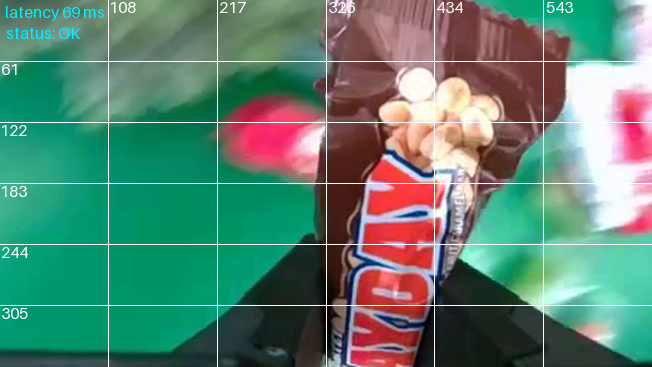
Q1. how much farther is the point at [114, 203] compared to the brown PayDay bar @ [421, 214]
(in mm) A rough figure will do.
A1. 104 mm.

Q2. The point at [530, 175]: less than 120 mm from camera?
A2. Nope.

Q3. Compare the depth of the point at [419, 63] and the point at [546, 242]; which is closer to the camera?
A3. The point at [419, 63].

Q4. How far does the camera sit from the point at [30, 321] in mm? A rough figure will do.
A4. 164 mm.

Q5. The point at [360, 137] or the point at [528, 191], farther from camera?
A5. The point at [528, 191].

